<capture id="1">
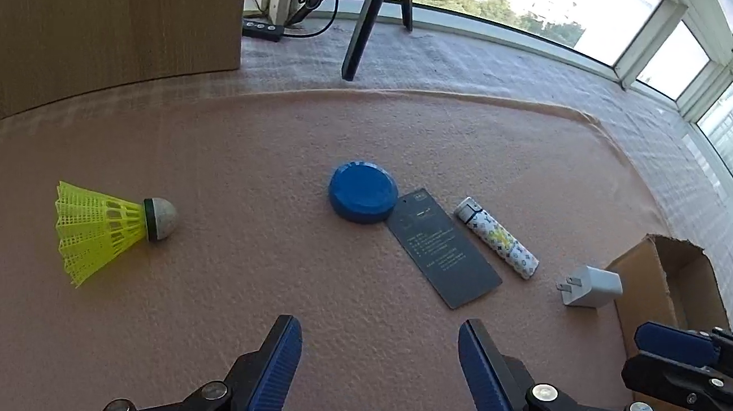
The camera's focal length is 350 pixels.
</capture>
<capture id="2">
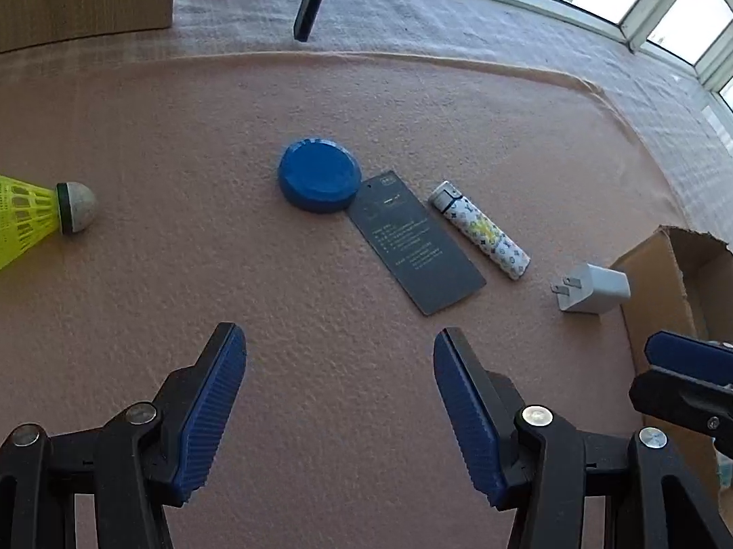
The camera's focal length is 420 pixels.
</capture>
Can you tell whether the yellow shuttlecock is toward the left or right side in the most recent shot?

left

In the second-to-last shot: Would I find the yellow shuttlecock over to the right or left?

left

